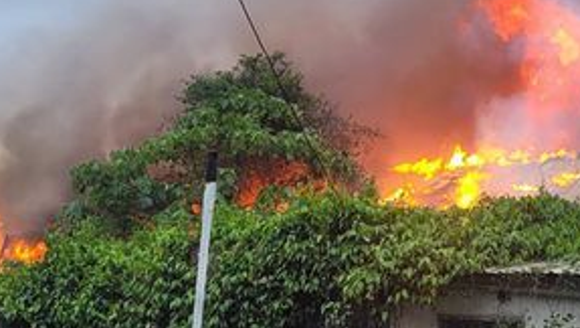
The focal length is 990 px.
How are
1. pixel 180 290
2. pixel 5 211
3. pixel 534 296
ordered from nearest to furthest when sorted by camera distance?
pixel 534 296 → pixel 180 290 → pixel 5 211

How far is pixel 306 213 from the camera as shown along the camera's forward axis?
15.5m

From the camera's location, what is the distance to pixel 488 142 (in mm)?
25338

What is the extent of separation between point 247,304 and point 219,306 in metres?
0.51

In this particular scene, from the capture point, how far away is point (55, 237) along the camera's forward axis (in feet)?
66.9

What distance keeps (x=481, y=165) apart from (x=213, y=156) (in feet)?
58.5

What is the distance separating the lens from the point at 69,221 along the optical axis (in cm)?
2537

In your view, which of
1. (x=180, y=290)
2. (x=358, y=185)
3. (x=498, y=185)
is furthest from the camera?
(x=358, y=185)

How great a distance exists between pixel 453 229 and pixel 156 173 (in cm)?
1254

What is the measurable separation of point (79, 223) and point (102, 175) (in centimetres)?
129

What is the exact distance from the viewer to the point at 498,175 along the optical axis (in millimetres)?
22488

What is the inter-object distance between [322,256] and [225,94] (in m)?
11.0

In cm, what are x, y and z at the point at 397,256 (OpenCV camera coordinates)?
(155, 133, 1425)

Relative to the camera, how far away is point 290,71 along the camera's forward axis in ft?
88.1

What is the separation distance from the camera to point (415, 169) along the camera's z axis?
25223mm

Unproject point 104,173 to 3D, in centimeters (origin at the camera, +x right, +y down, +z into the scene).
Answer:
(-452, 21, 2471)

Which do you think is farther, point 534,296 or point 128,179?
point 128,179

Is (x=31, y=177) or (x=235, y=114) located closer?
(x=235, y=114)

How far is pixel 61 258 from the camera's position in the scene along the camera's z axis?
63.0 ft

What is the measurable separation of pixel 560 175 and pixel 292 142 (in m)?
6.55

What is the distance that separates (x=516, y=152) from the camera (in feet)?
78.8

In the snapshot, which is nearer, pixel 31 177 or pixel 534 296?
pixel 534 296

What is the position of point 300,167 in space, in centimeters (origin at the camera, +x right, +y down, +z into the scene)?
(26, 7, 2478)
